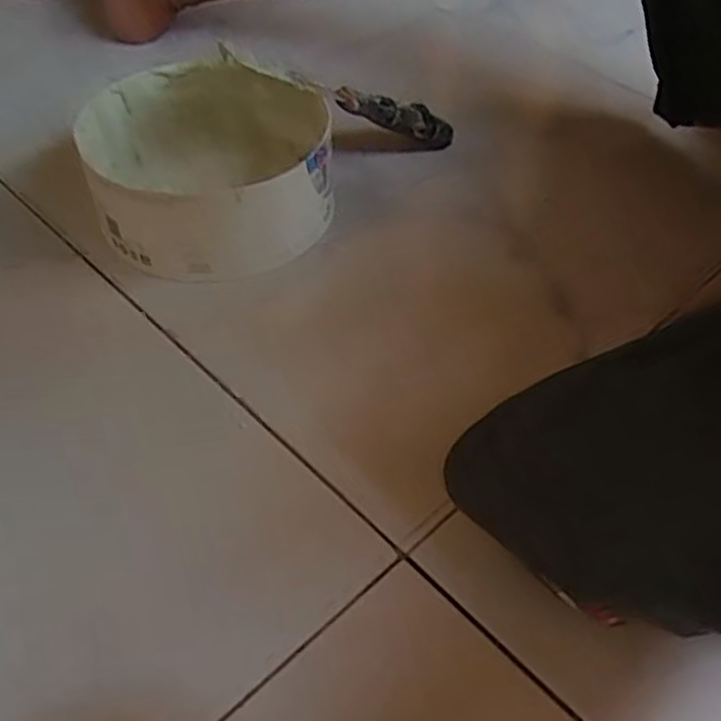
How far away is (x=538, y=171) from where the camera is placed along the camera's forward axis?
0.634 m

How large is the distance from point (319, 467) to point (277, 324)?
0.354 ft

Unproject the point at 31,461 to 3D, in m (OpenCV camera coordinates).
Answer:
(-0.205, 0.063, 0.460)

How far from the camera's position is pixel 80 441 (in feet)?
1.523

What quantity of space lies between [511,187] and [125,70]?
437mm

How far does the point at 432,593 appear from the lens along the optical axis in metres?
0.361

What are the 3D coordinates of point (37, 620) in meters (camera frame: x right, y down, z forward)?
(-0.193, 0.155, 0.442)

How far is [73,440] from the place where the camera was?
0.465 metres

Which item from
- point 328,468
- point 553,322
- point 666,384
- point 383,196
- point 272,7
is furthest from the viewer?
point 272,7

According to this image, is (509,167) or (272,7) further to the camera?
(272,7)

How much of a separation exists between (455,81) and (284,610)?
2.117ft

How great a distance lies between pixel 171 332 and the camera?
1.576ft

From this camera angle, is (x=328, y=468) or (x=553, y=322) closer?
(x=328, y=468)

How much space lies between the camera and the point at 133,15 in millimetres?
810

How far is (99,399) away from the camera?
18.48 inches

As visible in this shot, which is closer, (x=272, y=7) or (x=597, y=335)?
(x=597, y=335)

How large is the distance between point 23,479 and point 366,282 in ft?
0.828

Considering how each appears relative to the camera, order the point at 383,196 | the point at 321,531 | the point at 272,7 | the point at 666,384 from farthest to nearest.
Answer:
the point at 272,7 → the point at 383,196 → the point at 321,531 → the point at 666,384

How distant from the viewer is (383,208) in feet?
1.887

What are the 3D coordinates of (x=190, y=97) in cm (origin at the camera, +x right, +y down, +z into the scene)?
(-13.4, -20.6, 57.9)

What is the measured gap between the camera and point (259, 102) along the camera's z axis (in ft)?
1.950

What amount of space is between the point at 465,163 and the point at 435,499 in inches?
13.38

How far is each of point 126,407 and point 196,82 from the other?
0.269m
